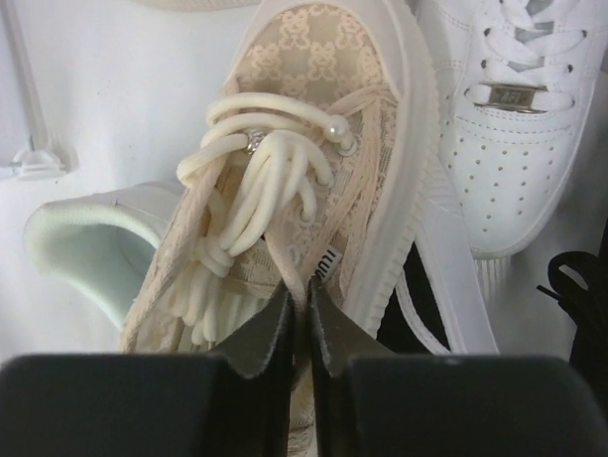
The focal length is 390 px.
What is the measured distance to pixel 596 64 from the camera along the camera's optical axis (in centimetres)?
17.0

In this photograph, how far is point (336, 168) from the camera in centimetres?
14.1

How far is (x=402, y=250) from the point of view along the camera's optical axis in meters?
0.146

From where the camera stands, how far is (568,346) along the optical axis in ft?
0.789

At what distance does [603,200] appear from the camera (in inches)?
8.90

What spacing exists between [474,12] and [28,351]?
0.452m

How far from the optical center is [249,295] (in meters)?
0.143

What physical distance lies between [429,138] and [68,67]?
314 millimetres

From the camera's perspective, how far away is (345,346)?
0.081 meters

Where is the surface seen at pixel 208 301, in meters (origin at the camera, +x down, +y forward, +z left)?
(0.026, 0.137, 0.034)

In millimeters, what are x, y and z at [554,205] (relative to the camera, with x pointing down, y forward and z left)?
(-12, 195, -128)

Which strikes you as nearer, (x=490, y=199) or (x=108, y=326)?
(x=490, y=199)

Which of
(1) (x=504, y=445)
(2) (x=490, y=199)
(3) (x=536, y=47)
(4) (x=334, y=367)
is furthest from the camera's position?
(2) (x=490, y=199)

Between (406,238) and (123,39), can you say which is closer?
(406,238)

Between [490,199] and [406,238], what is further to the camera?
[490,199]

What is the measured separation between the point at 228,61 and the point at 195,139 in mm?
62

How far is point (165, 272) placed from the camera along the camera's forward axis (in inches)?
4.82

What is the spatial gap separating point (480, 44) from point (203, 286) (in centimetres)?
15.9

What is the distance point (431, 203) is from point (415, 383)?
0.159m

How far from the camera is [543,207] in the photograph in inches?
7.52

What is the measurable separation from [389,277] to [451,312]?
40 millimetres

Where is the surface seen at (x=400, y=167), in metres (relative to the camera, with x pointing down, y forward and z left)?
(-0.022, 0.141, -0.035)

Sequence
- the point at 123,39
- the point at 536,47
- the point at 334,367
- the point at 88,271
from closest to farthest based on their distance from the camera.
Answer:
the point at 334,367, the point at 536,47, the point at 88,271, the point at 123,39
